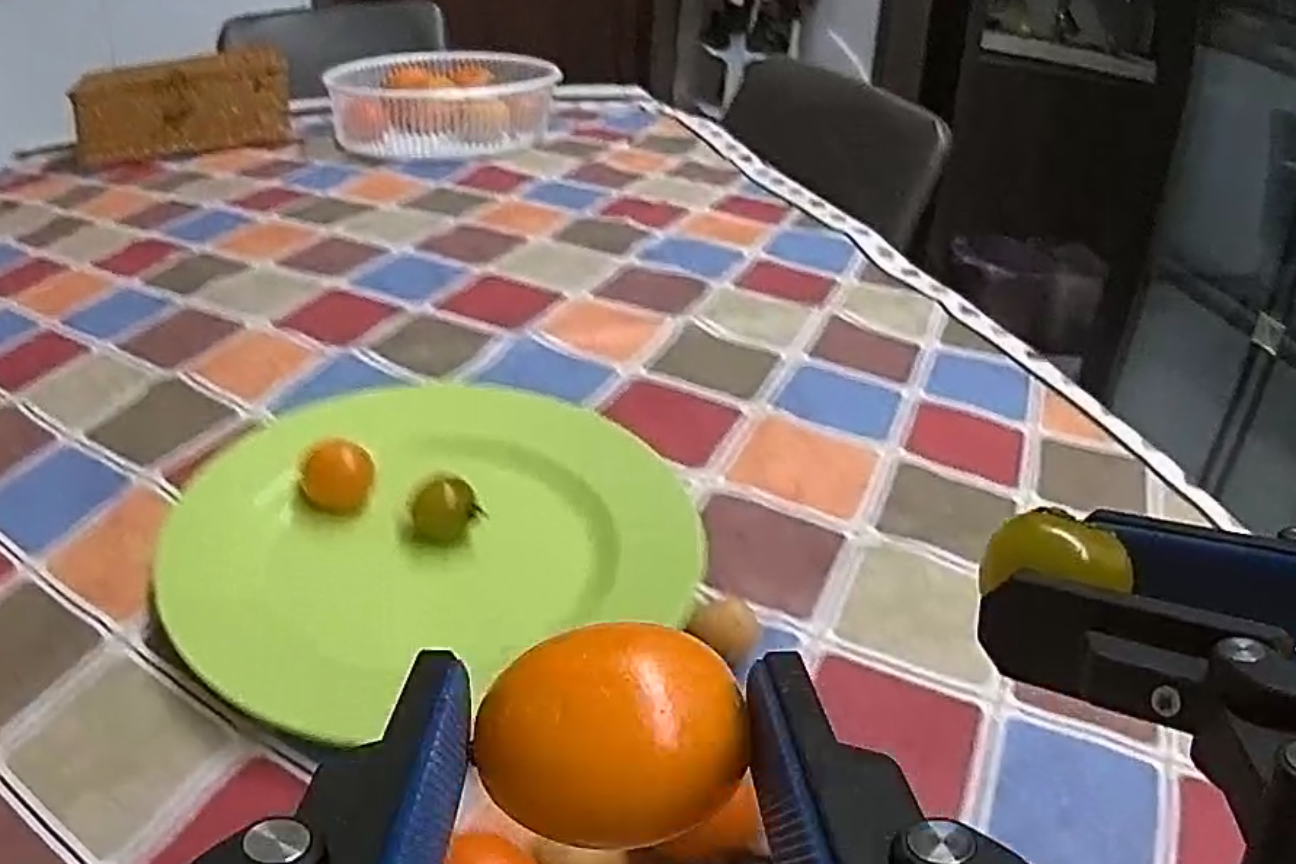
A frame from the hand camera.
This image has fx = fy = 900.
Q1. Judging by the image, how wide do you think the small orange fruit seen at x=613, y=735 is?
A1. approx. 3.7 centimeters

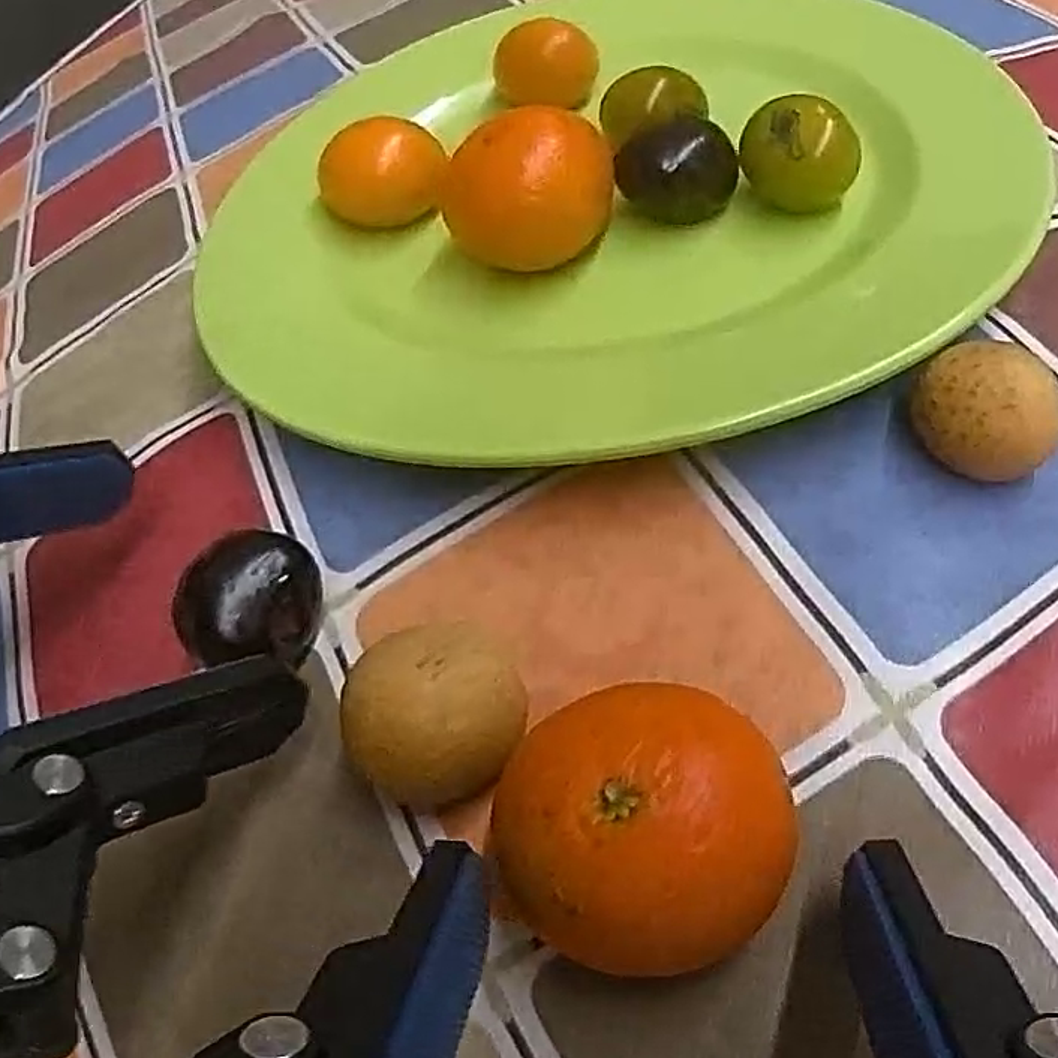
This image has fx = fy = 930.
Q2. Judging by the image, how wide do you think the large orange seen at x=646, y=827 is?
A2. approx. 3.9 centimeters

